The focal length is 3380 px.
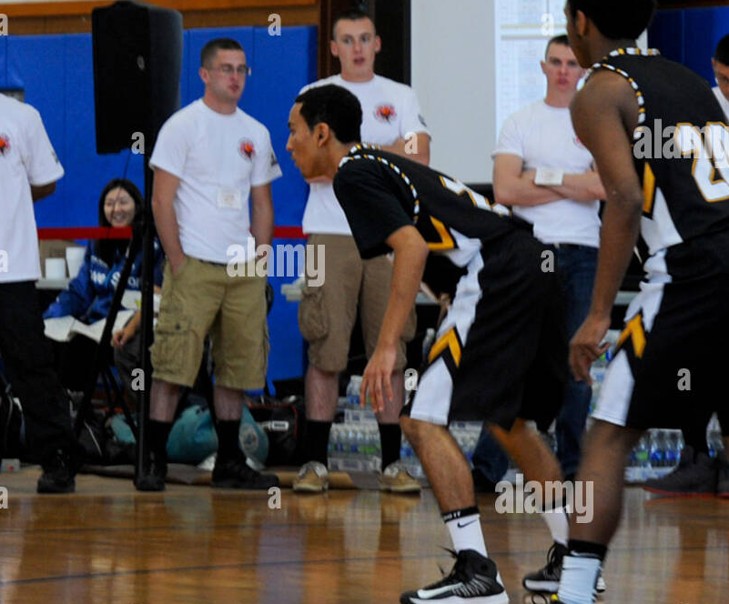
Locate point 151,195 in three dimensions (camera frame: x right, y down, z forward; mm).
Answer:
(-1050, -527, 16647)

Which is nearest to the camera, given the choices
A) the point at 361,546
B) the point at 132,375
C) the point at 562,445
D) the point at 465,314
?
the point at 465,314

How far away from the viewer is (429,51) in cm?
2178

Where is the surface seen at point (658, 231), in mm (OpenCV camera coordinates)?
(714, -171, 8235)

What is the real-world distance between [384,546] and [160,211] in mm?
4222

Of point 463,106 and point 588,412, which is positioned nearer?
point 588,412

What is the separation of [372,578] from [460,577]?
4.09ft

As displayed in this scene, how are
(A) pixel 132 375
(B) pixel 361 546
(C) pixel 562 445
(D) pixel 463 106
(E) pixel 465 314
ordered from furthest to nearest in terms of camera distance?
(D) pixel 463 106, (A) pixel 132 375, (C) pixel 562 445, (B) pixel 361 546, (E) pixel 465 314

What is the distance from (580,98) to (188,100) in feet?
53.8

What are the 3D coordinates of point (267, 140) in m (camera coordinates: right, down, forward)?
(-0.49, -0.81, 16.96)

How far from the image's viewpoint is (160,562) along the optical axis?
1150cm

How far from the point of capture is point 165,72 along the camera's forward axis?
16.9 m

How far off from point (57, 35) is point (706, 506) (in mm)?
10553

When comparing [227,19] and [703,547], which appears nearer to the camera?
[703,547]

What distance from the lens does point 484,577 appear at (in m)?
9.72

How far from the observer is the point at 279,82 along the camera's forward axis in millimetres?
23336

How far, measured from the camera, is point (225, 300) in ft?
54.5

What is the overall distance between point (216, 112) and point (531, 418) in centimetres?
696

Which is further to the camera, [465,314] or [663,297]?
[465,314]

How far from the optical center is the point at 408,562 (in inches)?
463

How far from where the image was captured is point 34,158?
1601cm

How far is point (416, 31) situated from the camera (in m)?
21.9

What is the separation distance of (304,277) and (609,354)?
1676mm
